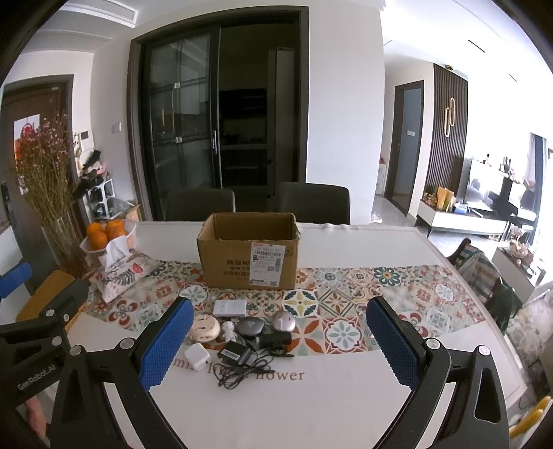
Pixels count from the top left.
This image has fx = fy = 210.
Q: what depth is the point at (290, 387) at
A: about 31.7 centimetres
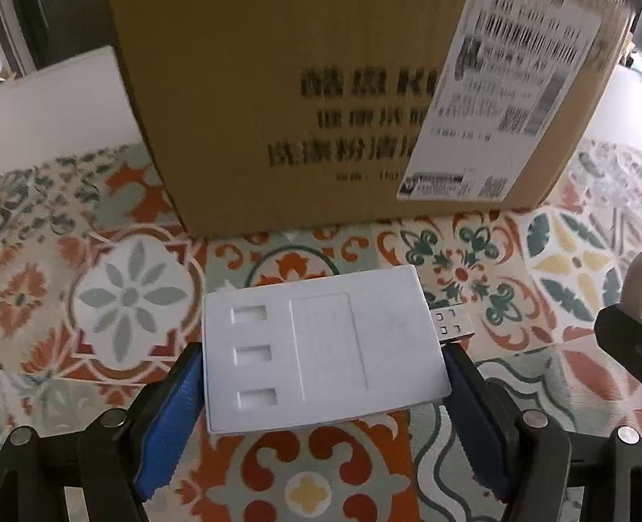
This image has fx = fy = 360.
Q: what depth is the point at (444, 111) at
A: about 14.1 centimetres
